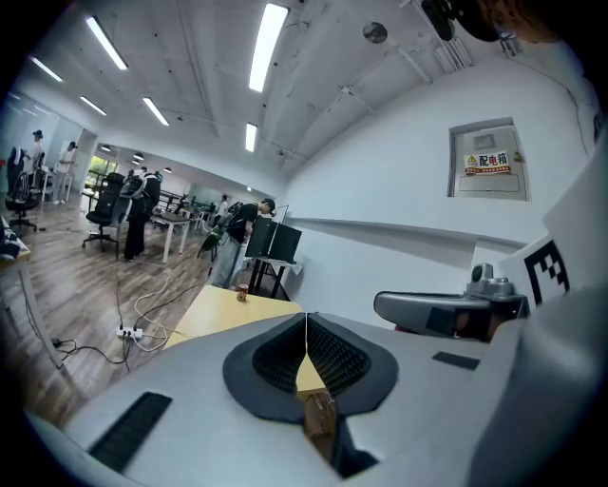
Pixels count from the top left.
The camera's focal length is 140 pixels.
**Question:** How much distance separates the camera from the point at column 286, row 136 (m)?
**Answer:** ~2.92 metres

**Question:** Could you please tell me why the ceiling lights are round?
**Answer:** They're long and rectangular, not round.

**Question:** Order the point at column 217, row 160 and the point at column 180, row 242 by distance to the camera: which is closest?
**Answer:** The point at column 180, row 242

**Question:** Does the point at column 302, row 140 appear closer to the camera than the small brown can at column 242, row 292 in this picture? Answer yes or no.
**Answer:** No

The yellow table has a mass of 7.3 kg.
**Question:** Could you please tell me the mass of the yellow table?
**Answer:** The yellow table has a mass of 7.3 kg.

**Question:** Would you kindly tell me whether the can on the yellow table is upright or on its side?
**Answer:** The can is standing upright.

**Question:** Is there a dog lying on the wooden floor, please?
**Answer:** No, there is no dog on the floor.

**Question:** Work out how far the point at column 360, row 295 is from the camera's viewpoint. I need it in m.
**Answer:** ~1.16 metres

